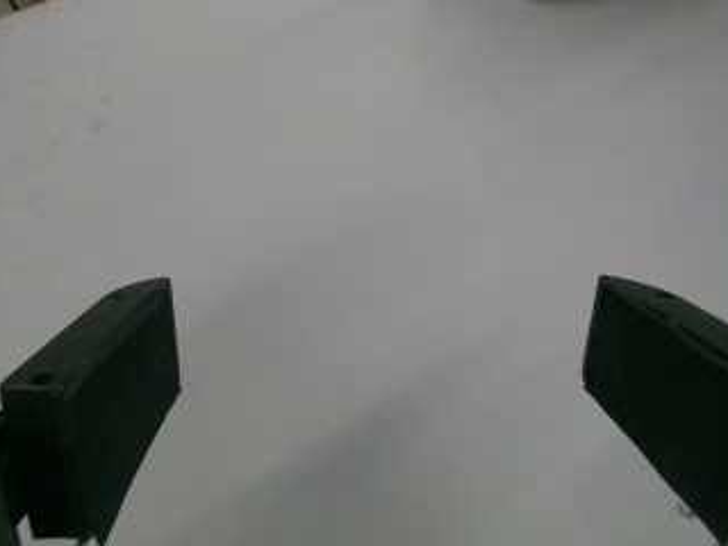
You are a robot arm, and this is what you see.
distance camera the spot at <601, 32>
26.4 centimeters
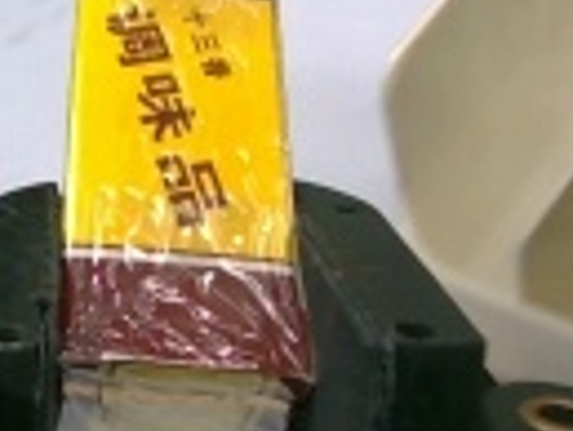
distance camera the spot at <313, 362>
8.9 centimeters
